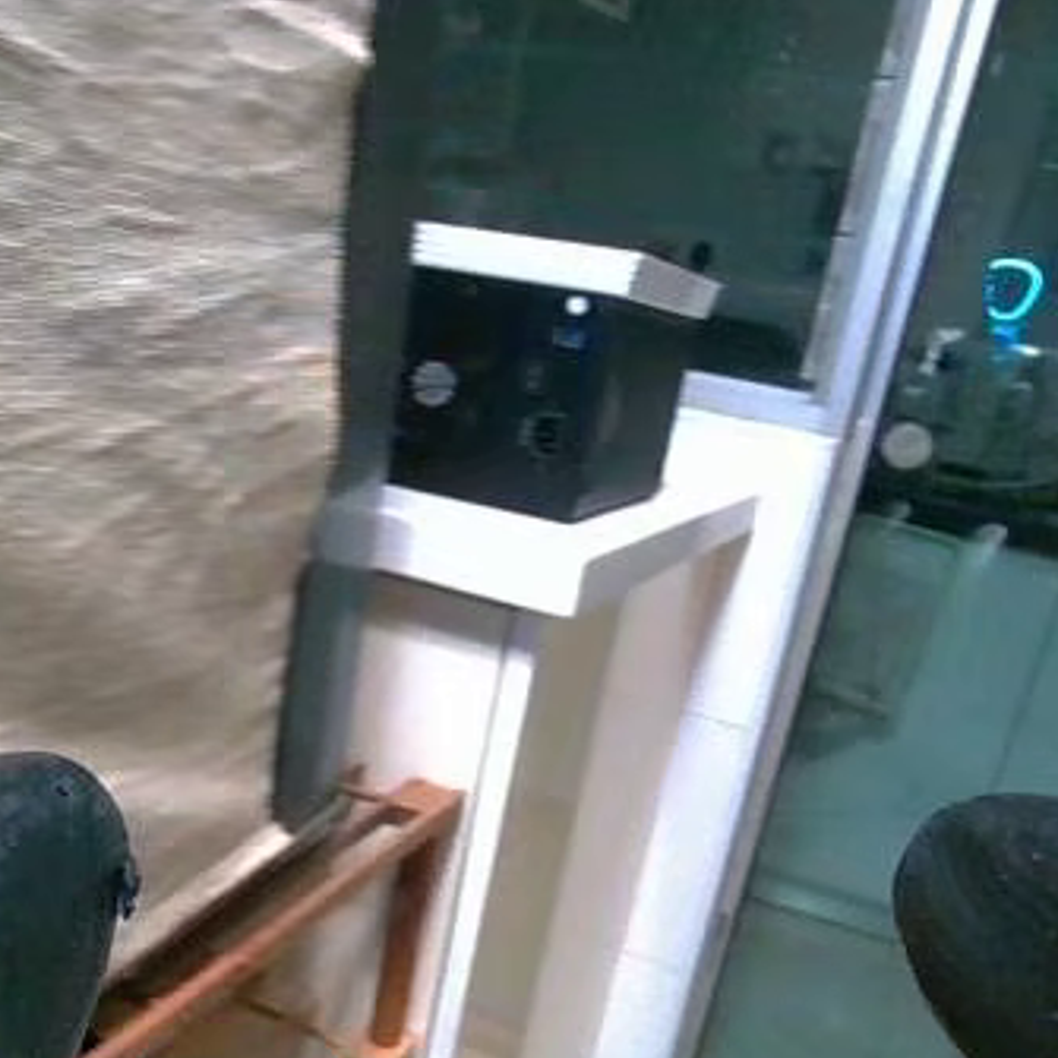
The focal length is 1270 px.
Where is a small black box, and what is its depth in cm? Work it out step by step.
Position in the image: (541, 383)
Endpoints: (512, 511), (570, 245)
Size in the image = √((570 − 512)² + (511 − 245)²) = 272 px
Real size ≈ 15.6 cm
Distance from the camera = focal length × real size / size in the image = 1270 × 15.6 / 272 = 72.8 cm
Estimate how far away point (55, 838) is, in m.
0.087
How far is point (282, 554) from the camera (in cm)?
50.5
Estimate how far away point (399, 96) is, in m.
0.487
